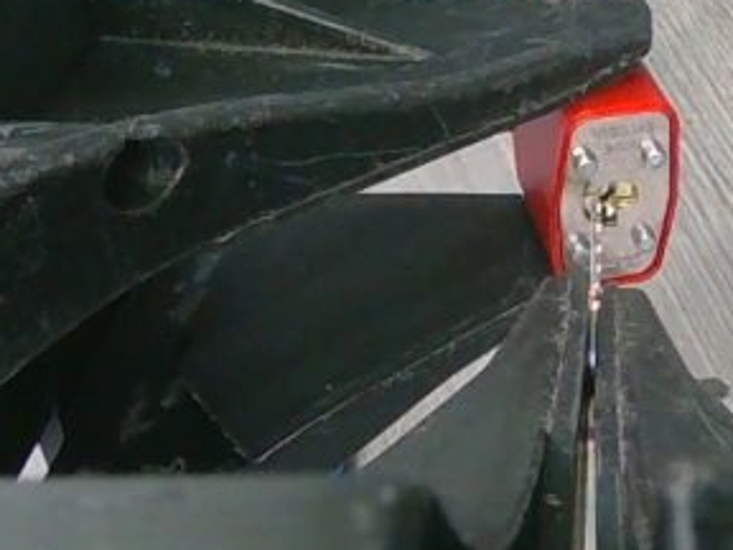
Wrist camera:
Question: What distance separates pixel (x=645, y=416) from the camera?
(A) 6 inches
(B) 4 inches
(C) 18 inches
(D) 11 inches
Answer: B

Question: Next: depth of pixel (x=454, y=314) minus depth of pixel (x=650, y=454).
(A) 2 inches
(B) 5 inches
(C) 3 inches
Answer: C

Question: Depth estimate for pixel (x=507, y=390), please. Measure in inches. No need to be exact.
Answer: 4 inches

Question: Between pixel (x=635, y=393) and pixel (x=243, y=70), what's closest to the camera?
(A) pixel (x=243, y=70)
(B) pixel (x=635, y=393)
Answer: B

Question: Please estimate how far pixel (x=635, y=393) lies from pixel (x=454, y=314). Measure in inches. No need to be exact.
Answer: 3 inches

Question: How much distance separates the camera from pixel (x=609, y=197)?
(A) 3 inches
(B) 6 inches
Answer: B

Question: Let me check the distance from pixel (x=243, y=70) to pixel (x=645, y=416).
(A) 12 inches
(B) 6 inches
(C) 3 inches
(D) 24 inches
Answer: C

